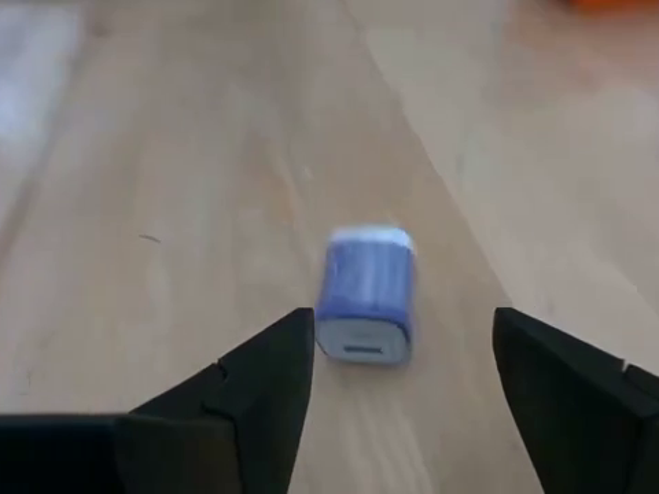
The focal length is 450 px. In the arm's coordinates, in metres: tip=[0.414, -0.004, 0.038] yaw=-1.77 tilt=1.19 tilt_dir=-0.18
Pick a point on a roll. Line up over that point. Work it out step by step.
Roll: pixel (365, 314)
Spot straight below the gripper: (402, 403)
Error right in the image ≈ -0.009 m
Error up in the image ≈ 0.011 m
Image right, in the arm's axes = (cos(yaw), sin(yaw)) = (cos(-1.77), sin(-1.77)) = (-0.198, -0.980)
Image up, in the arm's axes = (-sin(yaw), cos(yaw)) = (0.980, -0.198)
Move = error right · image right + error up · image up = -0.009 · (-0.198, -0.980) + 0.011 · (0.980, -0.198) = (0.013, 0.007) m
Target = tip + move = (0.414, -0.004) + (0.013, 0.007) = (0.427, 0.003) m
Length of the move = √(0.013² + 0.007²) = 0.015 m
Lined up to begin with (within 0.02 m)? 0.015 < 0.02, so yes
